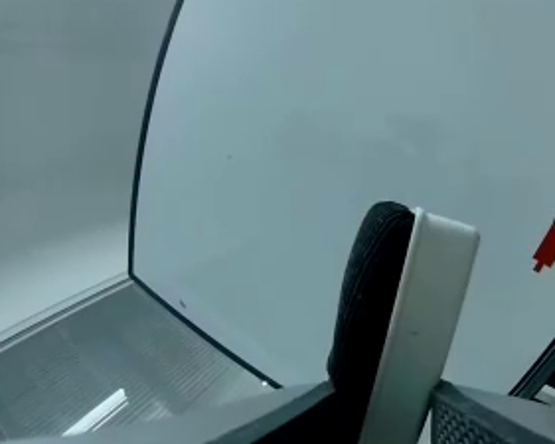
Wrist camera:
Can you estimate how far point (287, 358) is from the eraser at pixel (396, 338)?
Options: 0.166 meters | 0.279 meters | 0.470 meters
0.470 meters
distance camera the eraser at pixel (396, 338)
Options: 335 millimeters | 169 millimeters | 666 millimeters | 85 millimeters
85 millimeters
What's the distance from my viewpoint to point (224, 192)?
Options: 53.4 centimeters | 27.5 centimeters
53.4 centimeters
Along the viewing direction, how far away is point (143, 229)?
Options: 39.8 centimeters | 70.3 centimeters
70.3 centimeters
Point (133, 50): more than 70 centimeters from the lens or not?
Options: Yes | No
Yes
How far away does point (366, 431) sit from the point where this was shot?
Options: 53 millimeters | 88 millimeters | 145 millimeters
88 millimeters
